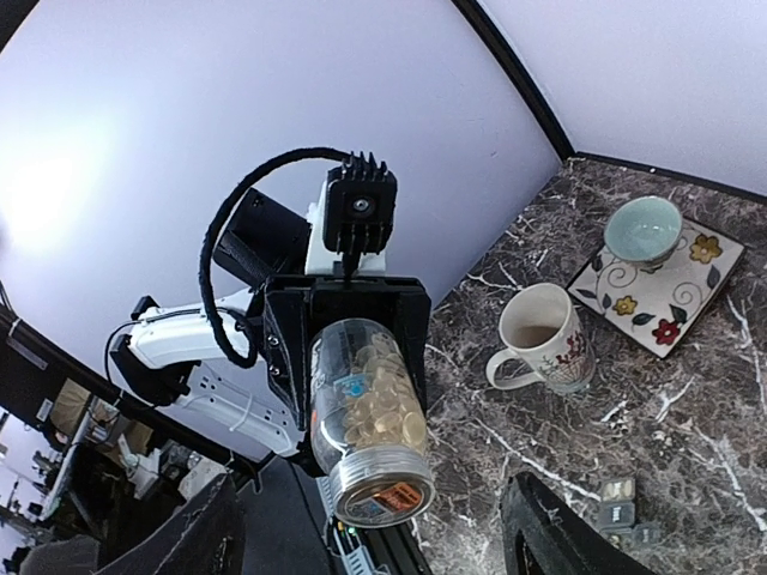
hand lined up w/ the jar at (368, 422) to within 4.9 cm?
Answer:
yes
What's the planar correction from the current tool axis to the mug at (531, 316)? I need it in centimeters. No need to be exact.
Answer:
20 cm right / 15 cm down
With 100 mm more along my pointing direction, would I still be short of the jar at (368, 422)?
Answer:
no
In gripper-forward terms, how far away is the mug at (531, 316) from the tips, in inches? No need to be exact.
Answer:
about 14 in
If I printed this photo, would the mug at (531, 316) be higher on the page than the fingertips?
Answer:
yes
